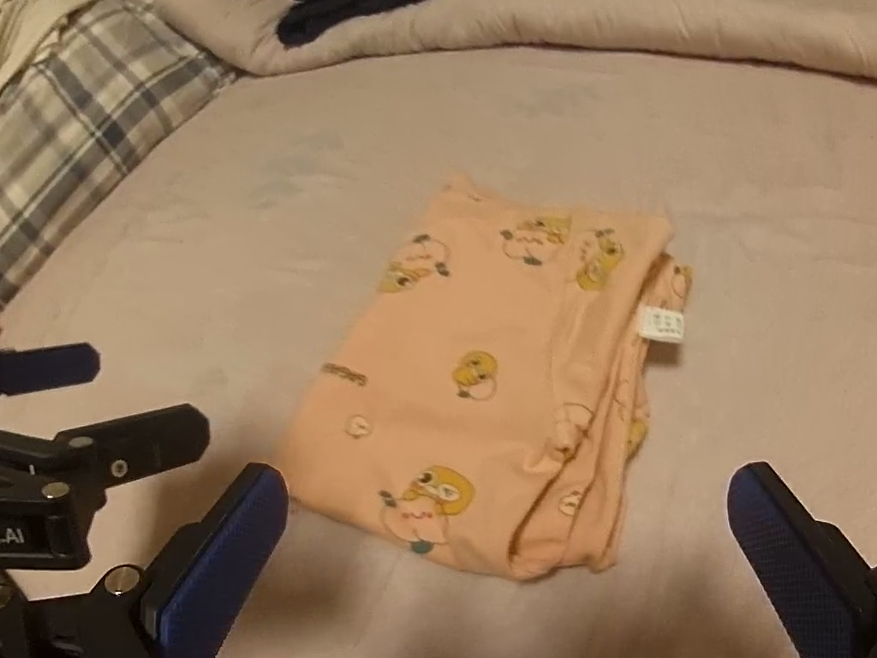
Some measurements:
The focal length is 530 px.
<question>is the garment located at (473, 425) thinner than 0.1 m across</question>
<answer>No.</answer>
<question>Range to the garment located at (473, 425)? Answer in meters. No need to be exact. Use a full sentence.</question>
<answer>The garment located at (473, 425) has a depth from the camera of 0.25 m.</answer>
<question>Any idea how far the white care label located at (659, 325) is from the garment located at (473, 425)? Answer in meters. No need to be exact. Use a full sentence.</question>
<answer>Between the white care label located at (659, 325) and the garment located at (473, 425), the distance is 0.11 m.</answer>
